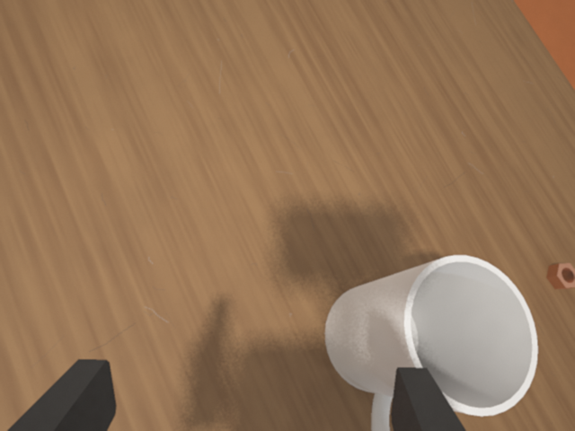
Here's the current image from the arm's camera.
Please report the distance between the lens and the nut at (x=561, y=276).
approx. 31.4 cm
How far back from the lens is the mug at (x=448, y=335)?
approx. 24.2 cm
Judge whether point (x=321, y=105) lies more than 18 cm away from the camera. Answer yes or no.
yes
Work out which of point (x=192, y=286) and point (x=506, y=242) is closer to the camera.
point (x=192, y=286)
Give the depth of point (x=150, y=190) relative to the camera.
approx. 26.0 cm
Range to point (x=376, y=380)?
approx. 20.8 cm
